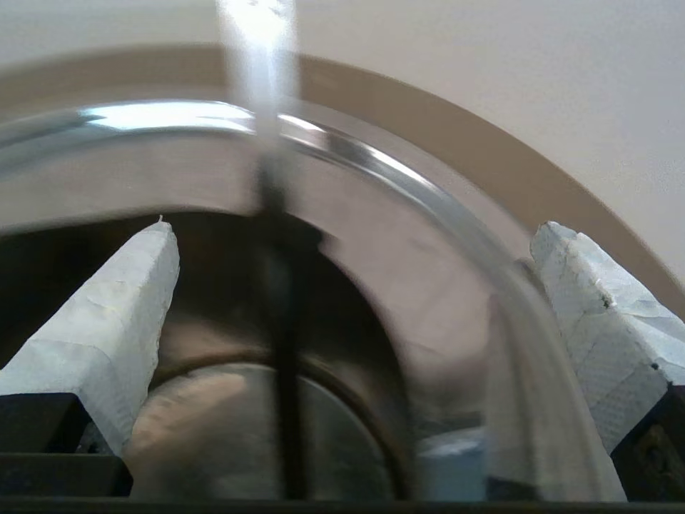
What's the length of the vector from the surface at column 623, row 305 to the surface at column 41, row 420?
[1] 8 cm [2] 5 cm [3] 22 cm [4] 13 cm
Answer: [1] 8 cm
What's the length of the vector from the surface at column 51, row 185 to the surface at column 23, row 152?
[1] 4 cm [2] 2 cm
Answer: [2] 2 cm
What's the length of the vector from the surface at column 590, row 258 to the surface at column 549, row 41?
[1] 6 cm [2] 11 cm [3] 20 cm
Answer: [3] 20 cm
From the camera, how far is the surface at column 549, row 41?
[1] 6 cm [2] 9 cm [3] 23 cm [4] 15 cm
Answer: [3] 23 cm
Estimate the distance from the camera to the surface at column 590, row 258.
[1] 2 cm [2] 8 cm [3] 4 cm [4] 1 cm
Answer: [2] 8 cm
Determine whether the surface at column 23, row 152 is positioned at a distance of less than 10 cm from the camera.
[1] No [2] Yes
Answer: [1] No
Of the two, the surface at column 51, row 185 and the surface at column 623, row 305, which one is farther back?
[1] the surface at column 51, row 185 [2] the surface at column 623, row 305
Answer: [1] the surface at column 51, row 185
